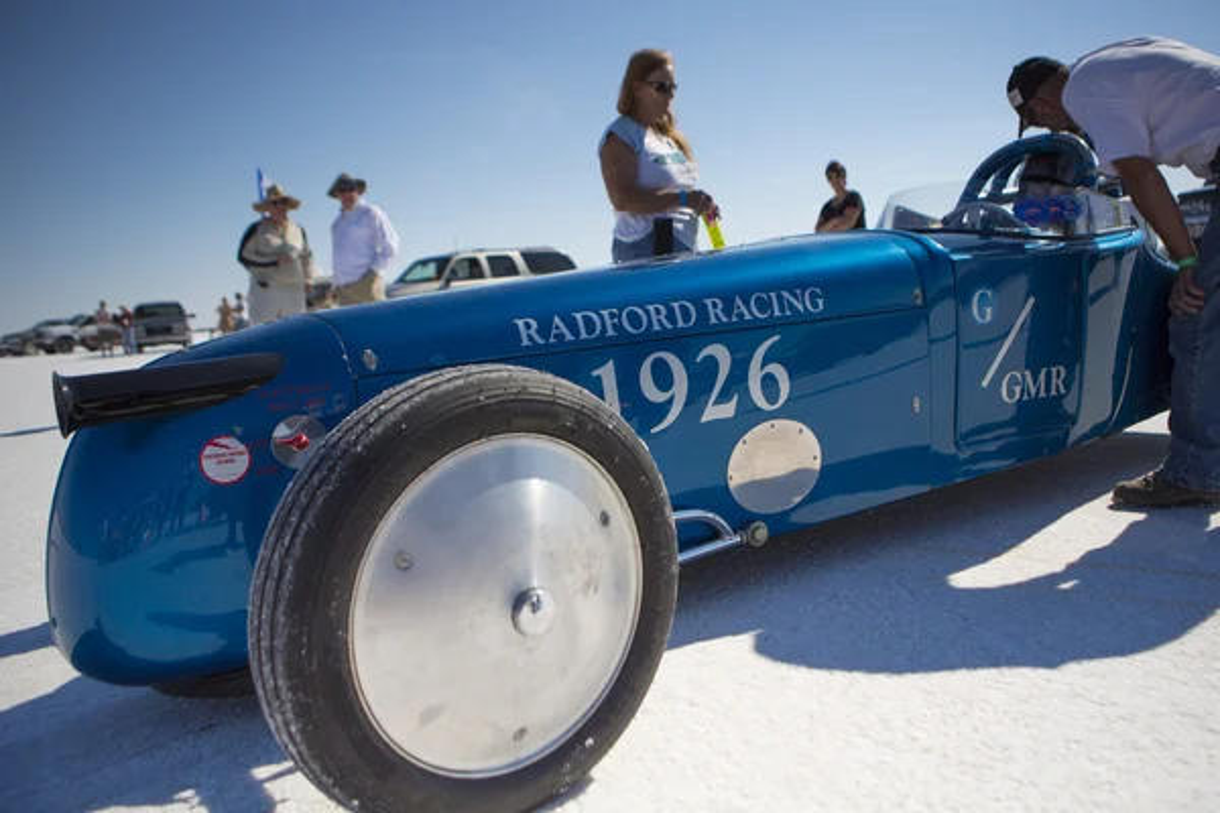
the black baseball cap depth (feet) = 8.1
the chrome hubcap at <495, 606> depth (feet) = 4.1
the exhaust pipe depth (feet) = 4.6
